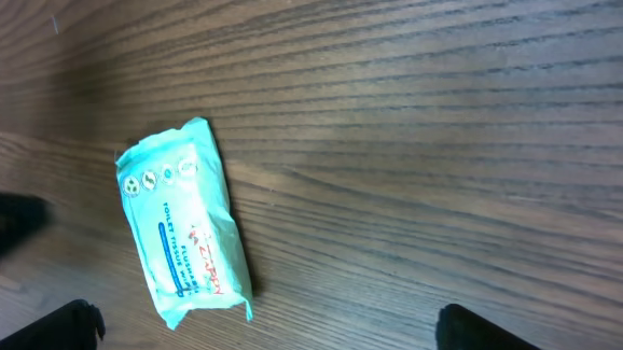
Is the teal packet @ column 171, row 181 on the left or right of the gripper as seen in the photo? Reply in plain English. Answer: Relative to the end effector, the teal packet falls on the left.
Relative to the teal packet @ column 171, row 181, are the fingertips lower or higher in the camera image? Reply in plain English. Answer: In the camera image, the fingertips appear lower than the teal packet @ column 171, row 181.
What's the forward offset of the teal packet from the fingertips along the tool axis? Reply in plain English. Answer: The remaining forward travel before the fingers are even with the teal packet is 12.0 centimetres.
